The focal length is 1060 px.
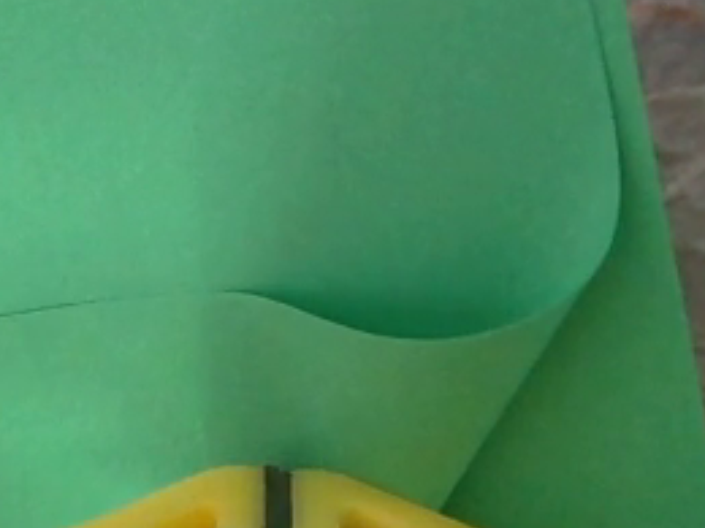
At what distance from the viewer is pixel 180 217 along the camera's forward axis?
0.09m

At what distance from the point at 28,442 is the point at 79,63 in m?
0.04

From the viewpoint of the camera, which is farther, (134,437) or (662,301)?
(134,437)

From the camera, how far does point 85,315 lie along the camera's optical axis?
0.10 m

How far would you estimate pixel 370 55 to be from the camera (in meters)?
0.07

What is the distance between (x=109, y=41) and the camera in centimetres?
8.2

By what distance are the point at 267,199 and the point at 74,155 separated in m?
0.02

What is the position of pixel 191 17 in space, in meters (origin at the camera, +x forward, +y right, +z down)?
(0.078, -0.012, -0.018)

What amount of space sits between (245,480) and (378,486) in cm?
1.1

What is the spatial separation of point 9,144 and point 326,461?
1.56 inches

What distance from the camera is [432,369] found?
0.267 ft

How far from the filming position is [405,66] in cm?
7.1

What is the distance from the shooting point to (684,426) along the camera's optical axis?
73mm

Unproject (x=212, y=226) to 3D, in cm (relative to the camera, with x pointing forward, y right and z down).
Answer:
(8.6, -1.1, -0.3)

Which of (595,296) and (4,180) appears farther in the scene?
(4,180)

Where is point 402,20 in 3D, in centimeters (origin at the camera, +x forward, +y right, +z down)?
(6.9, 0.3, -1.6)

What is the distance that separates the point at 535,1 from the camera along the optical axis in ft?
0.21

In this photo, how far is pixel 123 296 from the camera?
9.5cm

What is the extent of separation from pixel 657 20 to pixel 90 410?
67mm
